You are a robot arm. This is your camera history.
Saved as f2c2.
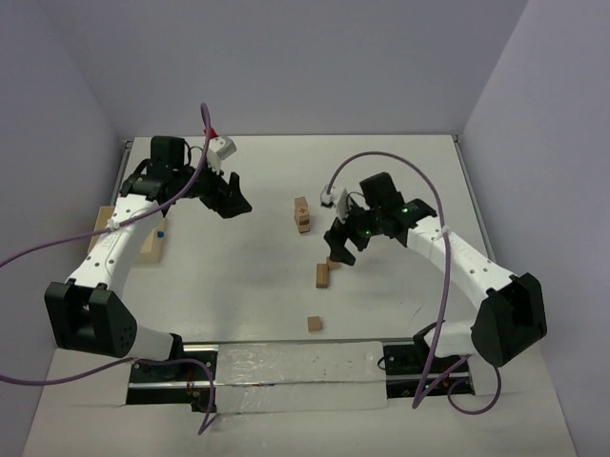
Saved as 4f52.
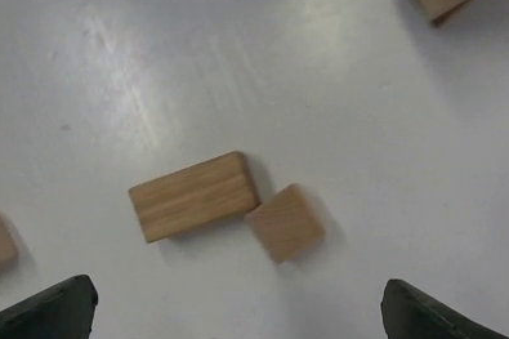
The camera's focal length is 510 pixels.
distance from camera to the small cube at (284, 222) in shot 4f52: 25.8 cm
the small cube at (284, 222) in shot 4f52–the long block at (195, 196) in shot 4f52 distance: 4.7 cm
